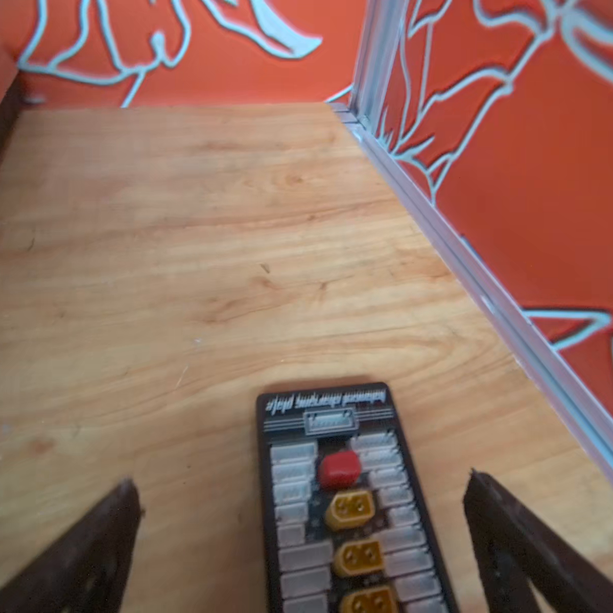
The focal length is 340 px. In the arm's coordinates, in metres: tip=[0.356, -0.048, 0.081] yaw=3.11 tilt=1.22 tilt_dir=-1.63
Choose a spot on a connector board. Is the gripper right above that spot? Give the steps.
Connector board: pixel (352, 550)
Where the gripper would land: (293, 535)
Gap right in the image ≈ 0.022 m
Gap up in the image ≈ -0.004 m
Image right, in the arm's axes = (cos(yaw), sin(yaw)) = (cos(3.11), sin(3.11)) = (-1.000, 0.032)
Image up, in the arm's axes = (-sin(yaw), cos(yaw)) = (-0.032, -1.000)
Move = gap right * image right + gap up * image up = 0.022 * (-1.000, 0.032) + (-0.004) * (-0.032, -1.000) = (-0.022, 0.005) m
Goal = tip + move = (0.356, -0.048) + (-0.022, 0.005) = (0.334, -0.043) m
Distance to move = sqrt((-0.022)^2 + 0.005^2) = 0.023 m
Lined up (within 0.02 m)? 0.023 >= 0.02, so no
